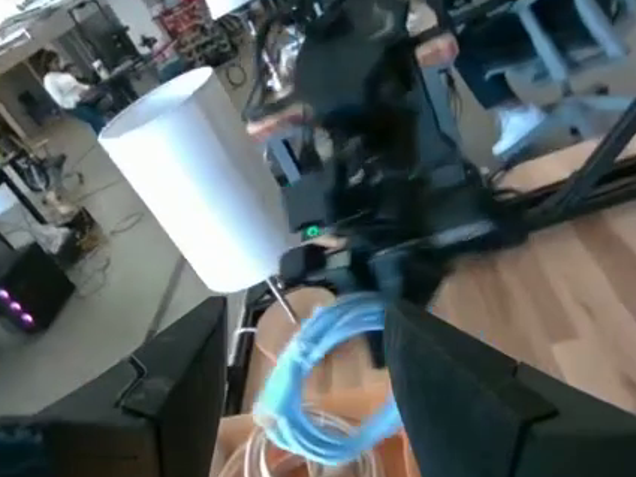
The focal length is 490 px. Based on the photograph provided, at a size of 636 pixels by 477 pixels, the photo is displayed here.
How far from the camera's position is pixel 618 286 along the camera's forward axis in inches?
24.04

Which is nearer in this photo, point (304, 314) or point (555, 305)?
point (555, 305)

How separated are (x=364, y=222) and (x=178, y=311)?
264.5 cm

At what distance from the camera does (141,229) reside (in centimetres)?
421.7

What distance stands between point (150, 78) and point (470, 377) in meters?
6.264

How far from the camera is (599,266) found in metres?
0.644

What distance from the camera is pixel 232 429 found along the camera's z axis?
1.979 feet

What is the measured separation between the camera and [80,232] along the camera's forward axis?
14.970 ft

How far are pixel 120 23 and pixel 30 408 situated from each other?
449.2 cm

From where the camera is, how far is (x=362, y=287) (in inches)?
14.18

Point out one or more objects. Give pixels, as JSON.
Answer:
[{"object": "blue coil", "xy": [328, 368]}]

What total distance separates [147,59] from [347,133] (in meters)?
5.990

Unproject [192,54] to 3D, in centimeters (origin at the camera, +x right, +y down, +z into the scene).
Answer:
(-147.6, -215.7, 557.0)

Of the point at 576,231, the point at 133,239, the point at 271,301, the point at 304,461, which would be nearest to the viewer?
the point at 304,461

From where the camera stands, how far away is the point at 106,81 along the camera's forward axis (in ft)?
18.265

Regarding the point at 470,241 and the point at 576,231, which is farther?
the point at 576,231

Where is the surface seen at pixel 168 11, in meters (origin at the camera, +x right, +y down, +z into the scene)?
(-1.725, -2.621, 5.441)

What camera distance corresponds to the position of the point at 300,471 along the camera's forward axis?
56.9cm
